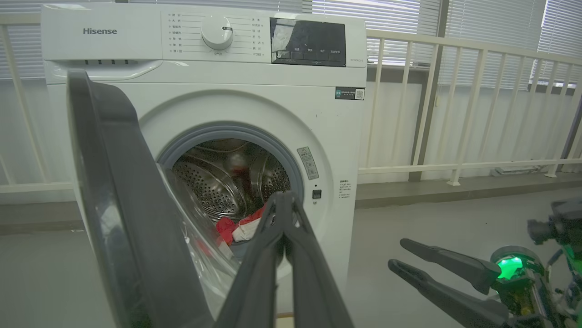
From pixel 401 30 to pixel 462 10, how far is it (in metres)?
0.396

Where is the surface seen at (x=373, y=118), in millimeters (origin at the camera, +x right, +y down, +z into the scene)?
(547, -257, 1447)

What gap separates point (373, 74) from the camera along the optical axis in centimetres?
137.5

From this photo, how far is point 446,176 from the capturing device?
168.1cm

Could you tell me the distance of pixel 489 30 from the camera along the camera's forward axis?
4.345 feet

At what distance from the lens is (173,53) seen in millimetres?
386

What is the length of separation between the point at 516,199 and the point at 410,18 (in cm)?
137.7

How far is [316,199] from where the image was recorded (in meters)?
0.529

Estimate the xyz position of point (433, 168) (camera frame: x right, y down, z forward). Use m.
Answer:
(1.038, 0.076, 1.574)

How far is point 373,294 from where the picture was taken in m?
0.781

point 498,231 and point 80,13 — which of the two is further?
point 498,231

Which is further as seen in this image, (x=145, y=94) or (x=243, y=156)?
(x=243, y=156)

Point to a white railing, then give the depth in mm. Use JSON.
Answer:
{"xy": [455, 113], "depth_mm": 1471}

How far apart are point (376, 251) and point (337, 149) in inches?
29.59

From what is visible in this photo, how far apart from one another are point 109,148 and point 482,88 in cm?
195.2

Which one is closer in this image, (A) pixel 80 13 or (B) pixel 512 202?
(A) pixel 80 13

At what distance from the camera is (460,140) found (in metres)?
1.545

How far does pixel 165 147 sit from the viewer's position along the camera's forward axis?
431 millimetres
